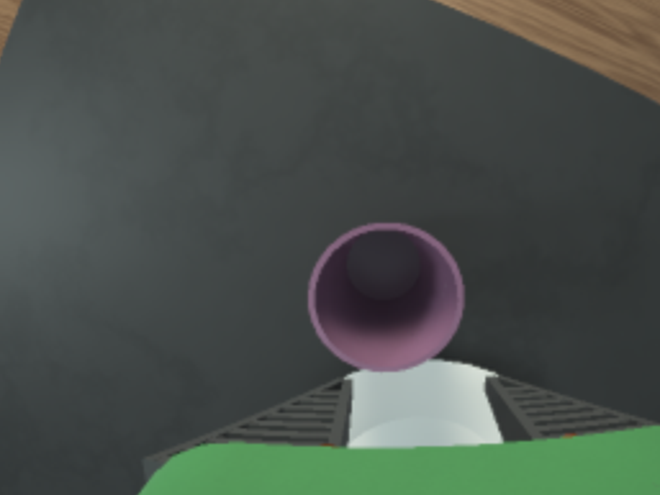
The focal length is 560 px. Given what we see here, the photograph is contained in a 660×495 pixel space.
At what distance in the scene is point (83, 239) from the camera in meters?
0.368

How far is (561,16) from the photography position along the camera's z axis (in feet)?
3.128

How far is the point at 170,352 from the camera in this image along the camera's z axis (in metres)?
0.375

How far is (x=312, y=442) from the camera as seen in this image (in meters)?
0.097

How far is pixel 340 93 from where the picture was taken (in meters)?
0.338

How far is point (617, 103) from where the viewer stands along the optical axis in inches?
12.75

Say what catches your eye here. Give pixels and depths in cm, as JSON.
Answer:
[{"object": "cup", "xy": [386, 298], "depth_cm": 35.2}]

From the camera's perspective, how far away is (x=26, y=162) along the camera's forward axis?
14.29 inches
